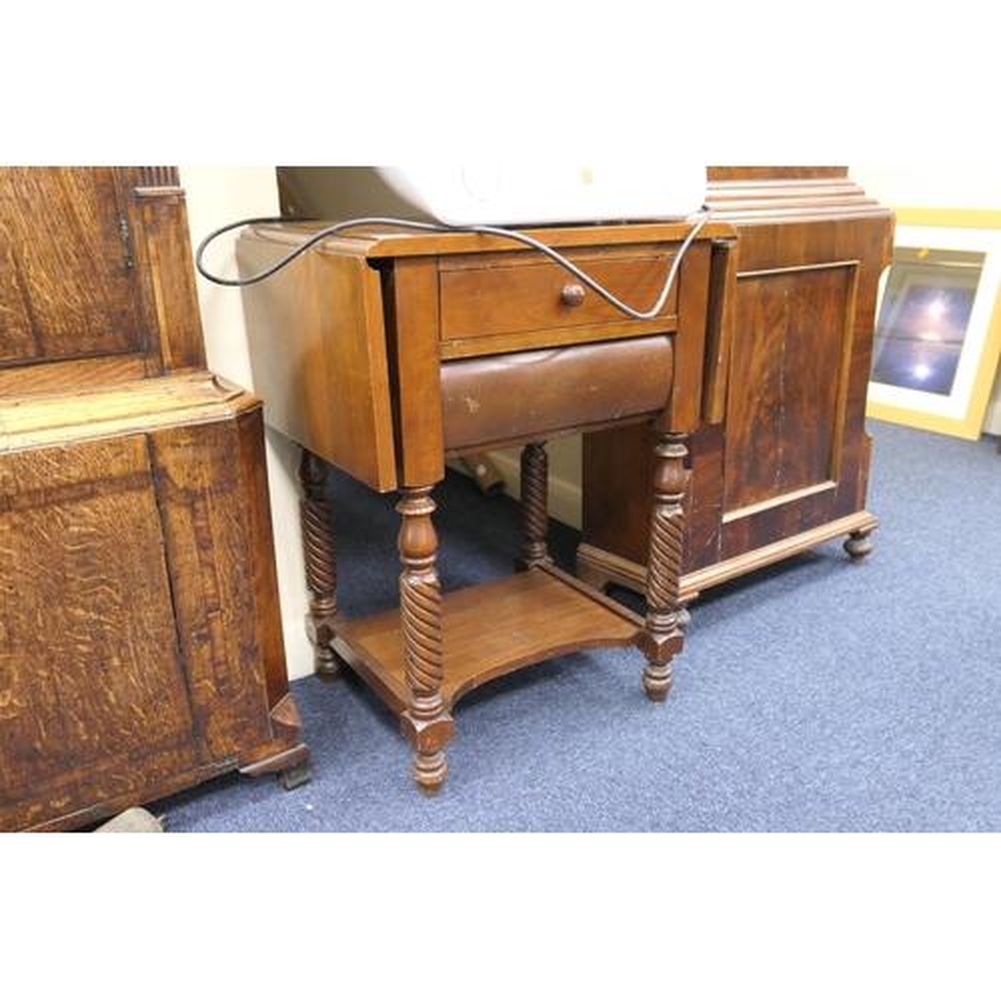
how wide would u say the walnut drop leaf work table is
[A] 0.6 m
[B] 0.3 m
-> [A]
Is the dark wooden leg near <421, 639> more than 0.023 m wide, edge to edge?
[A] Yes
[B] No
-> [A]
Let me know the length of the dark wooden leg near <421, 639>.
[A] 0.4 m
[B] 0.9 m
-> [A]
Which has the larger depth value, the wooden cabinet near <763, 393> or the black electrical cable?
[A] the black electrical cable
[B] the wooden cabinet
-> [B]
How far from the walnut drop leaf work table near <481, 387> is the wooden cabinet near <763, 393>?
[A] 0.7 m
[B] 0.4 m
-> [A]
